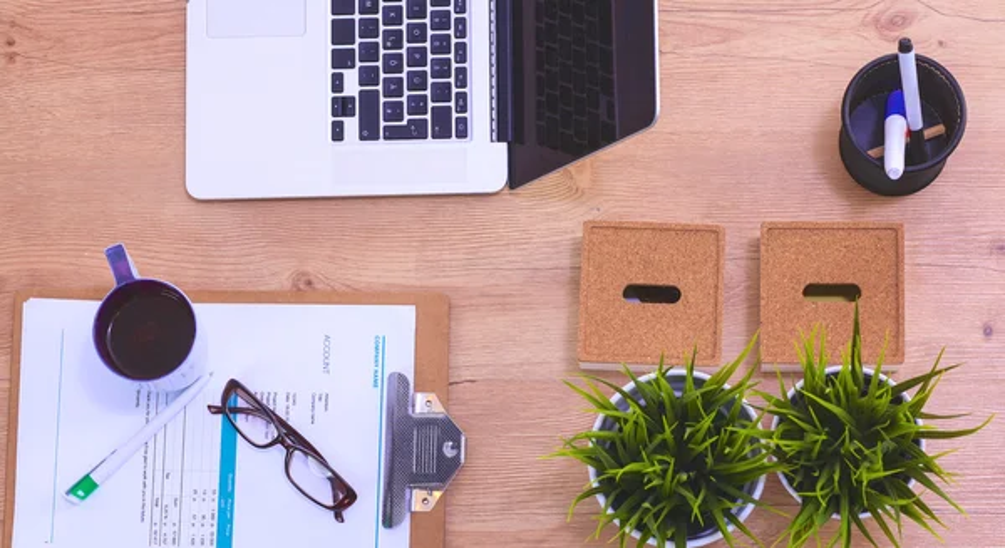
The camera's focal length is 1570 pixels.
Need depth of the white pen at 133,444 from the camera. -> It's 117.5 cm away.
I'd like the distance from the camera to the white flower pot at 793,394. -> The camera is 111.4 cm from the white flower pot at 793,394.
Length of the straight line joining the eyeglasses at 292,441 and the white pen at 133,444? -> It comes to 12.0 cm.
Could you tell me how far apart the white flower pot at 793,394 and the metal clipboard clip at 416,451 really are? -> approx 28.2 cm
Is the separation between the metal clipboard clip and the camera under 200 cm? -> yes
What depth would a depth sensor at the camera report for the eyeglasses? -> Estimated at 117.1 cm.
